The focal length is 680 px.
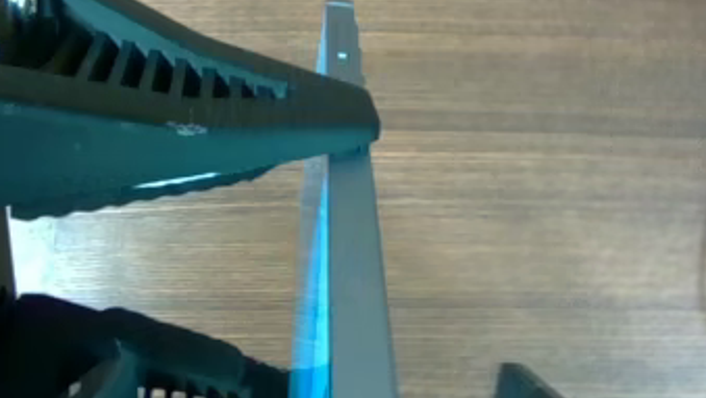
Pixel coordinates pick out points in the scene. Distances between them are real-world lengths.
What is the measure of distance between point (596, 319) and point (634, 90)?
0.14 meters

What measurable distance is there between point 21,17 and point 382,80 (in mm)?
310

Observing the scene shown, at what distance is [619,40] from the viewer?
0.43 meters

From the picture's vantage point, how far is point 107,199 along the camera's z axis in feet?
0.34

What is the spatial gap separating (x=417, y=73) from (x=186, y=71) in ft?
1.00

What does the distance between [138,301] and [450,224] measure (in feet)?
0.57

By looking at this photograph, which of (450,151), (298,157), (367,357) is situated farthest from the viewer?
(450,151)

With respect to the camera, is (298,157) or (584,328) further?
(584,328)

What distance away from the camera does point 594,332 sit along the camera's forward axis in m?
0.37

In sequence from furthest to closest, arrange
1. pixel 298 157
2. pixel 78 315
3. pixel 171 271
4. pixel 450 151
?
pixel 450 151 > pixel 171 271 > pixel 78 315 > pixel 298 157

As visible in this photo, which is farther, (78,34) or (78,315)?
(78,315)

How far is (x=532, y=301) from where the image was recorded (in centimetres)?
37.3

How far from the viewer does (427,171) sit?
39.1cm

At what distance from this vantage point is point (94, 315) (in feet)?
0.55

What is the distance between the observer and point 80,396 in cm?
7.9

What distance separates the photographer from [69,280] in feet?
1.16

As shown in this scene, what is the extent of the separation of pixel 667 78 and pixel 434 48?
0.477 feet

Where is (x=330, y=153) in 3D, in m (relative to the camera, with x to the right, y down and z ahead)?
(-0.004, -0.008, 0.118)

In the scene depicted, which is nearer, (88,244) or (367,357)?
(367,357)

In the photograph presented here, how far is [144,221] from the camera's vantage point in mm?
368

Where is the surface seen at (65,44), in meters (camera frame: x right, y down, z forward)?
(-0.052, -0.028, 0.117)

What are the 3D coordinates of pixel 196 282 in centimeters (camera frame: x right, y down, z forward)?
(-8.4, 4.4, 36.1)
